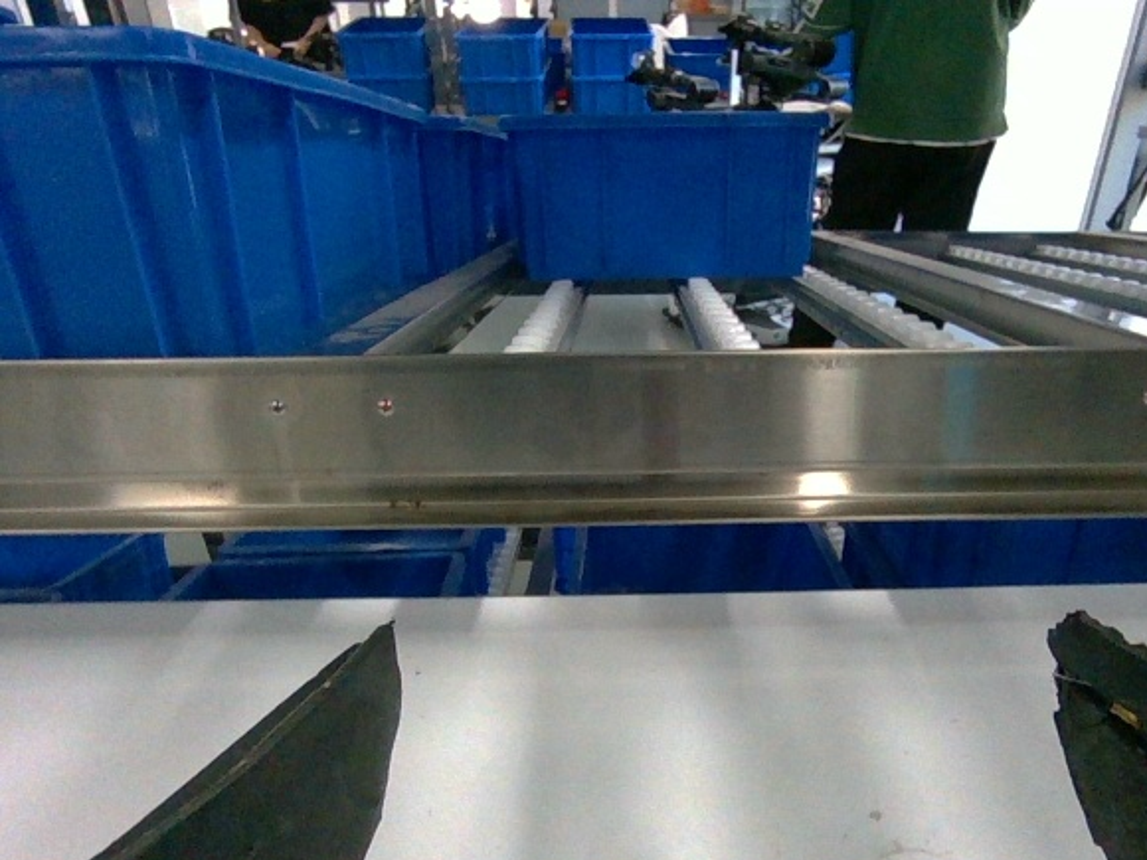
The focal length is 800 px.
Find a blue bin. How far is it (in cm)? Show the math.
Location: (604, 216)
Opposite edges: (519, 197), (812, 194)
Apparent size = √((812 − 519)² + (197 − 194)²) = 293 px
True size ≈ 31.7 cm
Depth = focal length × true size ÷ apparent size = 800 × 31.7 ÷ 293 = 86.6 cm
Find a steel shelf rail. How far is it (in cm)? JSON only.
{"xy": [1096, 420], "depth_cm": 42.5}
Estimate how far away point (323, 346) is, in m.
0.442
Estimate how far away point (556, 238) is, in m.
0.877
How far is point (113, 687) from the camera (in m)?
0.456
